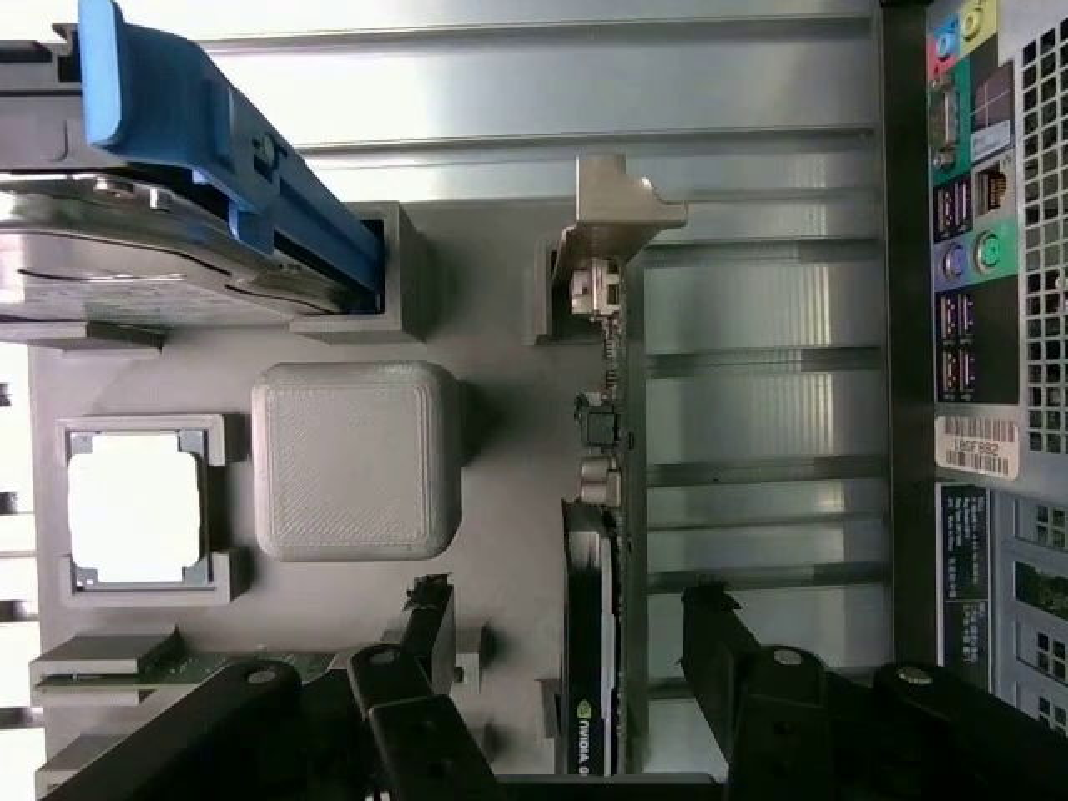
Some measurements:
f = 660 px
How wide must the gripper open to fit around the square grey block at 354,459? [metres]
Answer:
0.030 m.
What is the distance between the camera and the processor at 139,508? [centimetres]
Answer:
21.8 cm.
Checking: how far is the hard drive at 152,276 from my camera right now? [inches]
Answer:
5.0 in.
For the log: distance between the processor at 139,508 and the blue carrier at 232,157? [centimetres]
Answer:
16.8 cm.
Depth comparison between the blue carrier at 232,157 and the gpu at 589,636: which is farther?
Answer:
The gpu.
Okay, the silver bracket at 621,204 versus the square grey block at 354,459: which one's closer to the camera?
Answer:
The square grey block.
